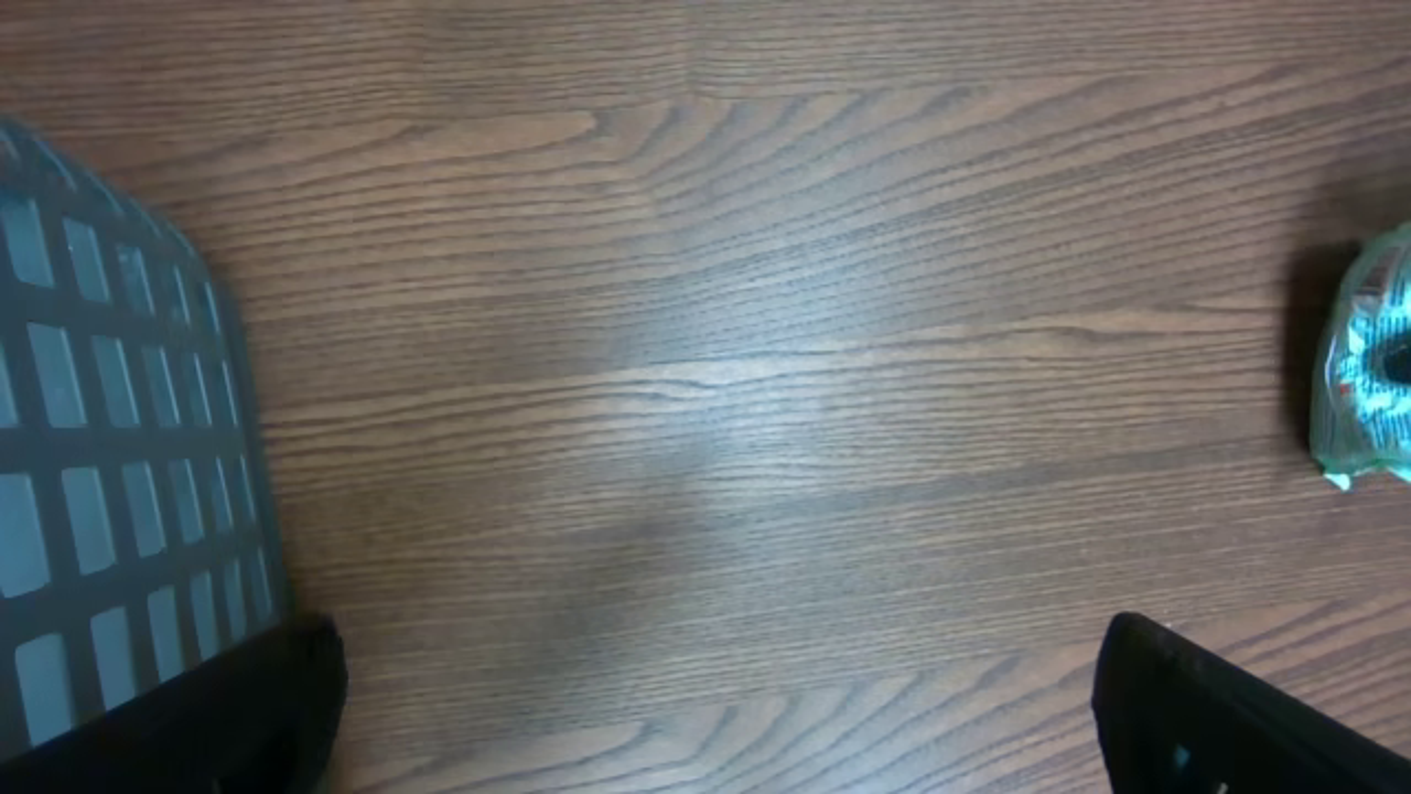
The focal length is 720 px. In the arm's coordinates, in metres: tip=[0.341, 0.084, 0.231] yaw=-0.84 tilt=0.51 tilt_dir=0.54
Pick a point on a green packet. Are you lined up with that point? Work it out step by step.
Green packet: pixel (1359, 440)
Where the gripper would land: (650, 495)
Offset right in the picture ≈ 0.333 m
Offset up in the picture ≈ 0.029 m
Picture right, in the arm's axes = (cos(yaw), sin(yaw)) = (cos(-0.84), sin(-0.84)) = (0.667, -0.745)
Picture up, in the arm's axes = (-sin(yaw), cos(yaw)) = (0.745, 0.667)
Move = offset right × picture right + offset up × picture up = 0.333 × (0.667, -0.745) + 0.029 × (0.745, 0.667) = (0.244, -0.229) m
Goal = tip + move = (0.341, 0.084) + (0.244, -0.229) = (0.585, -0.145) m
Length of the move = √(0.244² + (-0.229)²) = 0.335 m
Lined up (within 0.02 m)? 0.335 ≥ 0.02, so no
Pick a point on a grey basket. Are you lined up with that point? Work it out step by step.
Grey basket: pixel (139, 537)
Where the gripper would land: (650, 495)
Offset right in the picture ≈ -0.150 m
Offset up in the picture ≈ -0.003 m
Picture right, in the arm's axes = (cos(yaw), sin(yaw)) = (cos(-0.84), sin(-0.84)) = (0.667, -0.745)
Picture up, in the arm's axes = (-sin(yaw), cos(yaw)) = (0.745, 0.667)
Move = offset right × picture right + offset up × picture up = -0.150 × (0.667, -0.745) + (-0.003) × (0.745, 0.667) = (-0.102, 0.110) m
Goal = tip + move = (0.341, 0.084) + (-0.102, 0.110) = (0.239, 0.194) m
Length of the move = √((-0.102)² + 0.110²) = 0.150 m
Lined up (within 0.02 m)? 0.150 ≥ 0.02, so no
